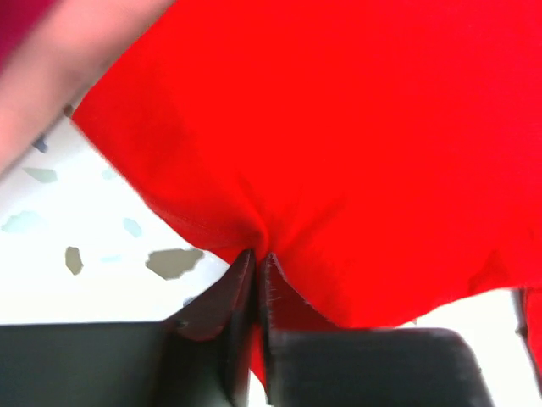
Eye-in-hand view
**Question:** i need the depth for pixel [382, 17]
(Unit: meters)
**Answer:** Somewhere near 0.131 m.

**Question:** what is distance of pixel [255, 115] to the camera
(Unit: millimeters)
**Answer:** I'd say 139 mm.

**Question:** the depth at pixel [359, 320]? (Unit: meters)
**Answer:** Maybe 0.157 m.

